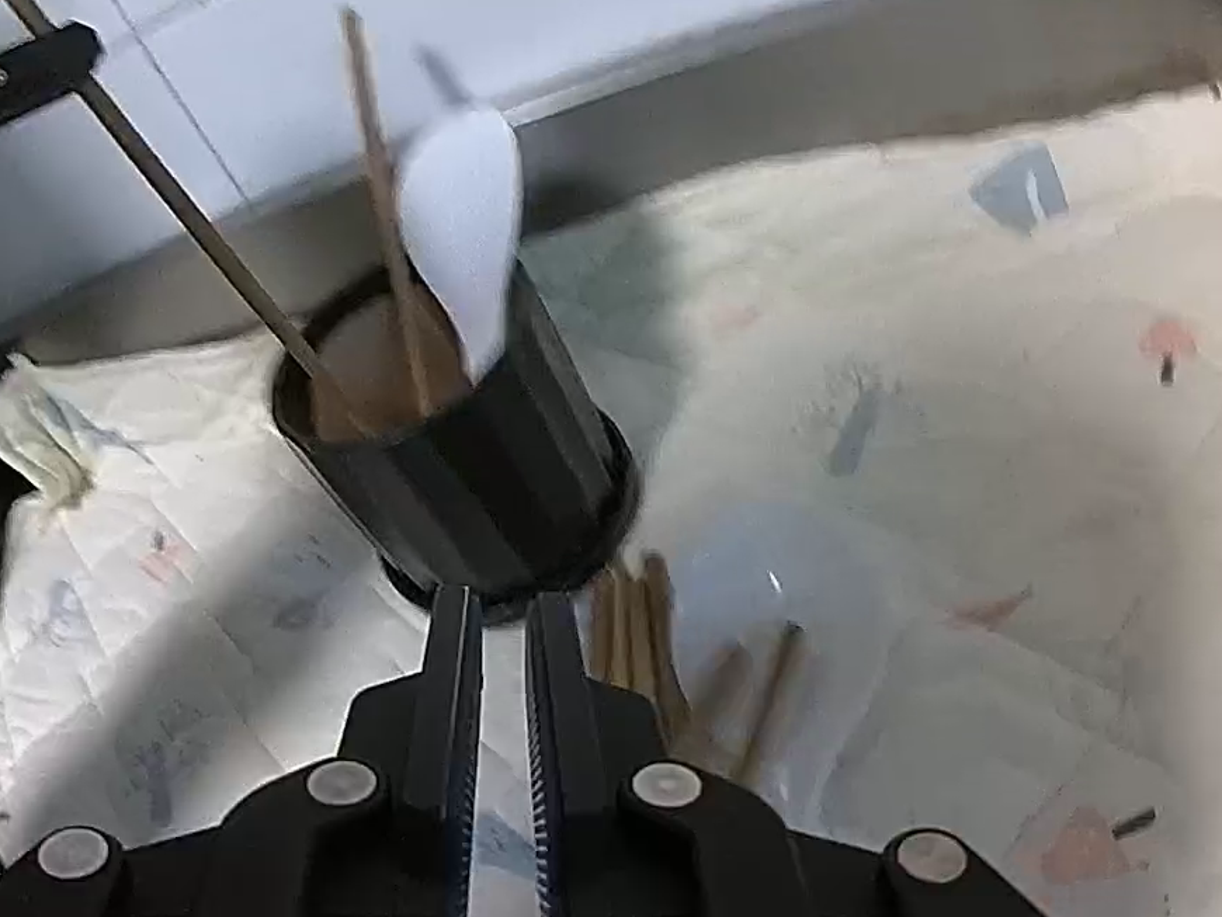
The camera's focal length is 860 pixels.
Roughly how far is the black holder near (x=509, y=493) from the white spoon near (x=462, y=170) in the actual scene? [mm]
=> 117
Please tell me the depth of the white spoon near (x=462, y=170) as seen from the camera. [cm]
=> 30.6
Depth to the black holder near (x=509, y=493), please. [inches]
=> 11.4
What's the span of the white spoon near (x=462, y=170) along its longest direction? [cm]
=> 8.9
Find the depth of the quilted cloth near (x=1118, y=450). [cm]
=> 25.4
